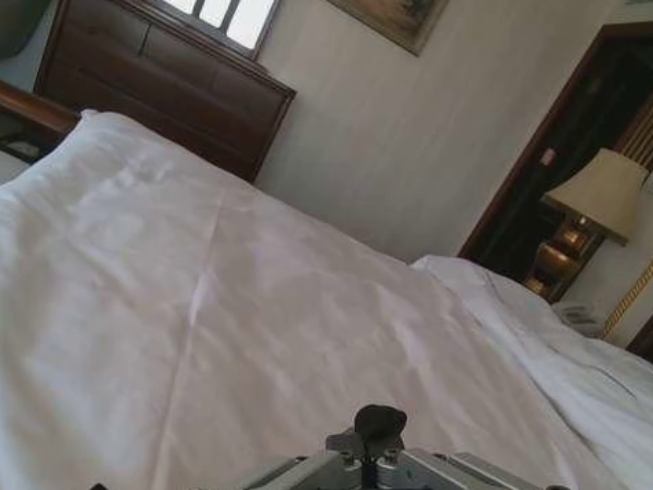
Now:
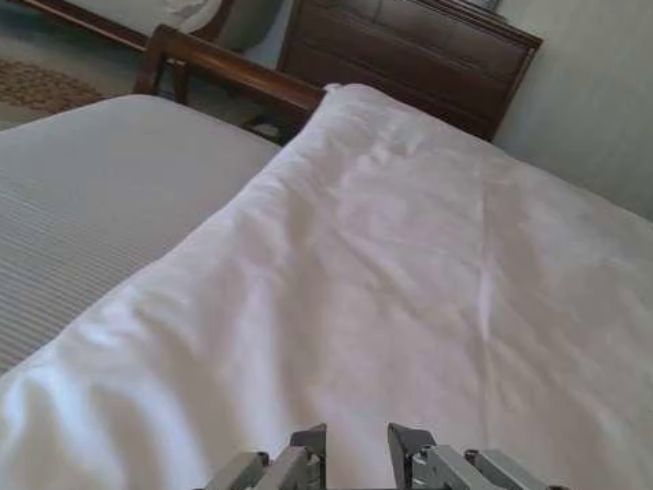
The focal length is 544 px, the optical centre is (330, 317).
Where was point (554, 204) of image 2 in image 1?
[283, 229]
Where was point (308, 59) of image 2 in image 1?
[71, 81]
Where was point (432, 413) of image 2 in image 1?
[130, 374]
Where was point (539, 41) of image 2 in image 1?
[293, 92]
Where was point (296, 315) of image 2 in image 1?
[17, 305]
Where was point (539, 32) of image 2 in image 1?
[294, 84]
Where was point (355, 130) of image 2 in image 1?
[103, 155]
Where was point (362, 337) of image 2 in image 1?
[79, 322]
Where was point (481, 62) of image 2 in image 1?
[244, 104]
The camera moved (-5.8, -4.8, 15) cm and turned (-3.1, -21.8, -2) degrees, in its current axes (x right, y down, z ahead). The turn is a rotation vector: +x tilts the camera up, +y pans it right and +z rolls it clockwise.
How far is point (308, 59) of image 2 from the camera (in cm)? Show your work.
Same point in image 1: (71, 81)
Lens distortion: small
With the camera's turn undone = (71, 81) rotated by (3.1, 21.8, 2) degrees = (300, 64)
Disparity in x = 300 − 308 = -8 px, too small to triangulate
Estimated depth ≈ 265.0 cm
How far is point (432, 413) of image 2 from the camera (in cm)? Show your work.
Same point in image 1: (130, 374)
Lens distortion: small
With the camera's turn undone = (130, 374) rotated by (3.1, 21.8, 2) degrees = (344, 338)
Disparity in x = 344 − 432 = -88 px
Pixels from centre = 344 − 330 = 14 px
Depth = (focal length × move right − pixels from centre × move ahead) ÷ disparity = (544 × (-5.8) − 14 × 15) ÷ (-88) = (-3155.2 − 210) ÷ (-88) = -3365.2 ÷ (-88) = 38.2 cm
